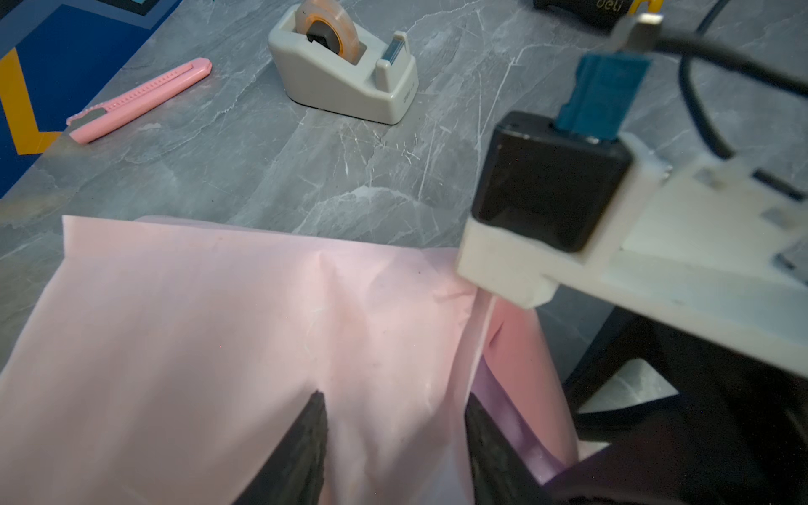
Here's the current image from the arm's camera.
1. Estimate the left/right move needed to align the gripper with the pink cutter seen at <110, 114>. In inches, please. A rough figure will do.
I'd say 11 in left.
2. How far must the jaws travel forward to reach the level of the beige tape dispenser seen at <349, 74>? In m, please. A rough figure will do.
About 0.19 m.
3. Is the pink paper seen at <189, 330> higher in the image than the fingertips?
Yes.
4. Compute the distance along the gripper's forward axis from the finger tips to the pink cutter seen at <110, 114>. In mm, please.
239 mm.
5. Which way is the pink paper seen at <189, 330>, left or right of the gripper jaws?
Easy: left.
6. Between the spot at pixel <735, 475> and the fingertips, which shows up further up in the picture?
In the picture, the fingertips appear further up.
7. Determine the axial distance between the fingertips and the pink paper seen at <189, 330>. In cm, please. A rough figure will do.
Something like 3 cm.
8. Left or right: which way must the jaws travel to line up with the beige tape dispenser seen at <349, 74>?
Should be left.
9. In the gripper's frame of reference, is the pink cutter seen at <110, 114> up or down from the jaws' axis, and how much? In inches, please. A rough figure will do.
It's 3 in up.
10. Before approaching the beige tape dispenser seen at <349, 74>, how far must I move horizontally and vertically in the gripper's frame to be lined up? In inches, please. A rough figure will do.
Shift 1 in left and 4 in up.
